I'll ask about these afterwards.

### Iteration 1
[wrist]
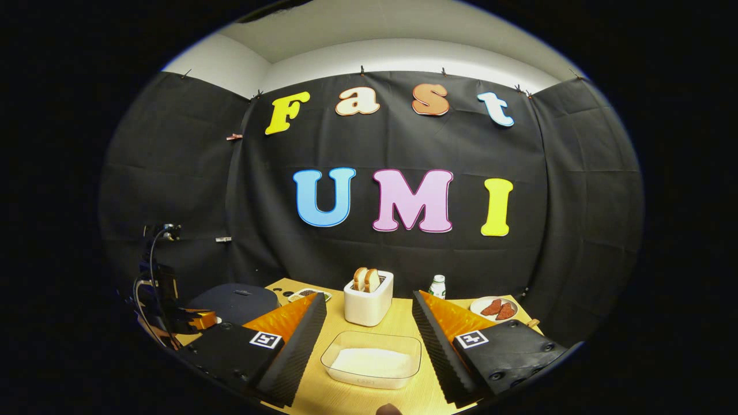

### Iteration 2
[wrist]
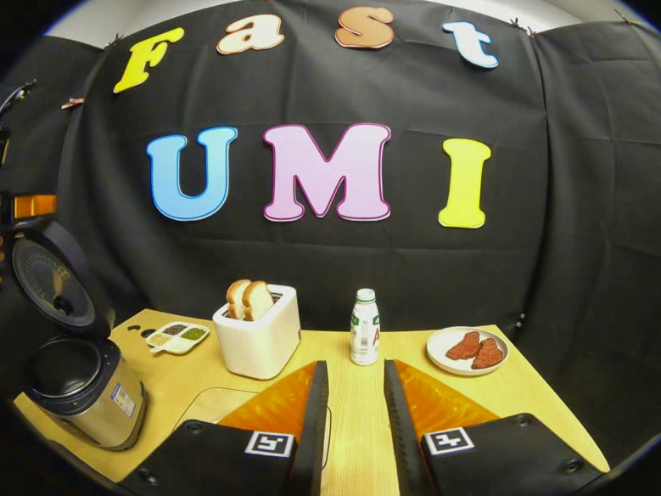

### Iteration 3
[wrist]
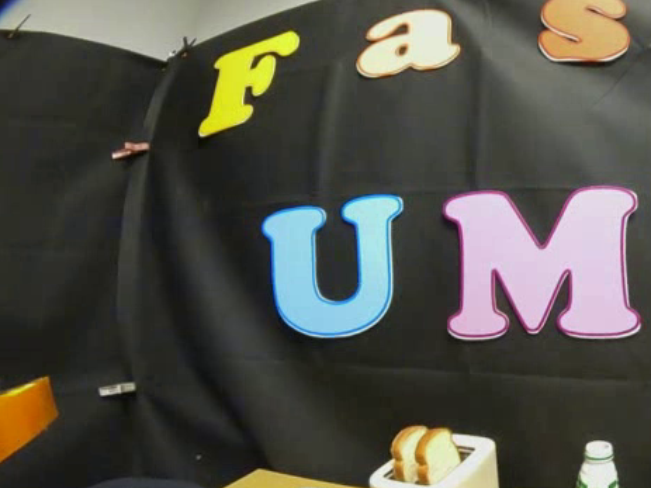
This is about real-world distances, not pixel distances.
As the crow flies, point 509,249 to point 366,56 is 64.0 cm.
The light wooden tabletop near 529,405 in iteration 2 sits 32.1 cm from the camera.
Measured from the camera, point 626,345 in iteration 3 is 63.9 cm away.
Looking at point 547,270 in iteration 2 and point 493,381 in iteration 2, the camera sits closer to point 493,381 in iteration 2.
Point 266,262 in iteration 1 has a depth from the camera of 85.8 cm.
